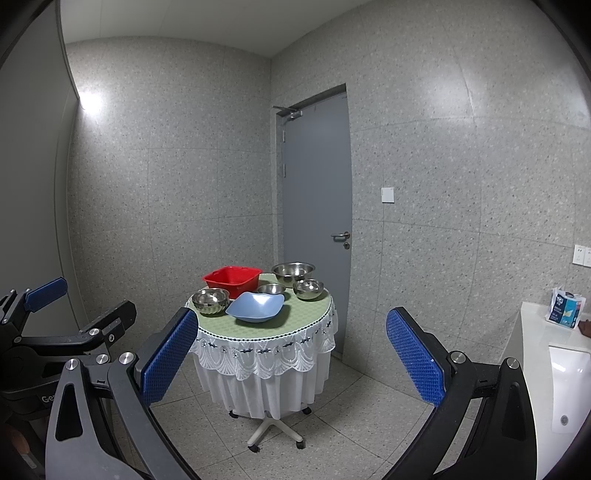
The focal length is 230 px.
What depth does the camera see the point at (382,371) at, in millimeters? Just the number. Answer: 1268
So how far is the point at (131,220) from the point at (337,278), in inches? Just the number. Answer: 60.1
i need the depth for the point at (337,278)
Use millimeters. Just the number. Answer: 1573
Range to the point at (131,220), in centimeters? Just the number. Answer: 128.8
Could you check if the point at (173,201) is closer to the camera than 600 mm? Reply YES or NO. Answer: NO
